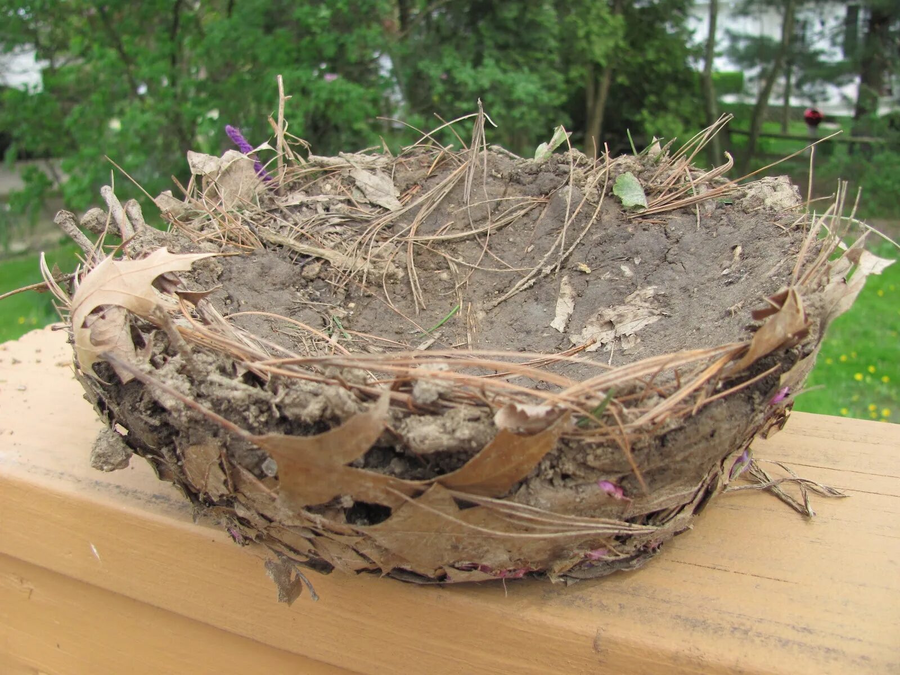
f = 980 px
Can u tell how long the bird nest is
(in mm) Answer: 153 mm
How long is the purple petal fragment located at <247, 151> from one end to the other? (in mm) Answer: 20 mm
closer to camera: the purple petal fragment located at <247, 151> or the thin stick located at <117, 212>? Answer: the thin stick
